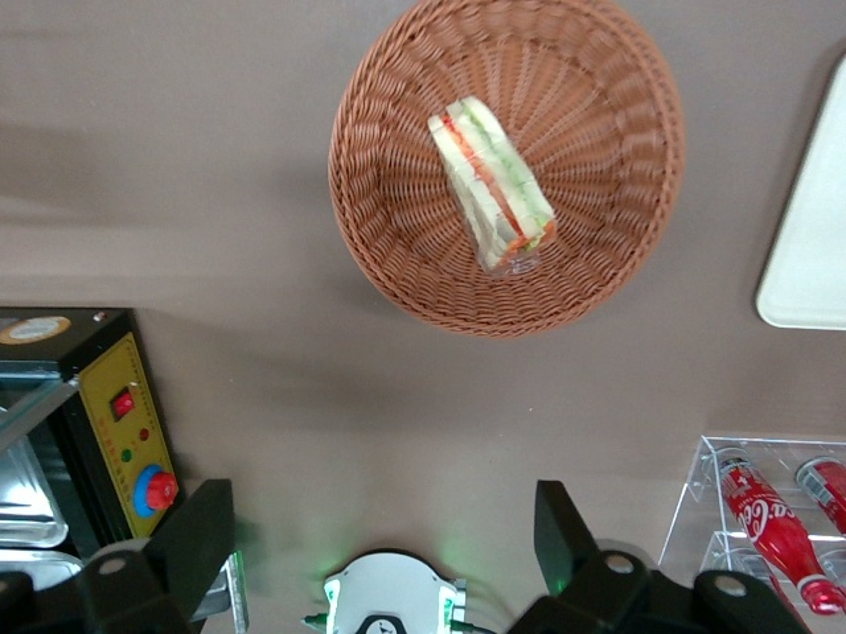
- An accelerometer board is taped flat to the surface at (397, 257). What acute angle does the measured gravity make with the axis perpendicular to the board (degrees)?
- 57°
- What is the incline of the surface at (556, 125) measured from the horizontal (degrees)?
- 3°
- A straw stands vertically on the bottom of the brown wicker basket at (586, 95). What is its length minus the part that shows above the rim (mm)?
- 45 millimetres
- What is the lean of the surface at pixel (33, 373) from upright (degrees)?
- 76°
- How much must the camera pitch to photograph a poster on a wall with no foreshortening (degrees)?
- 65°
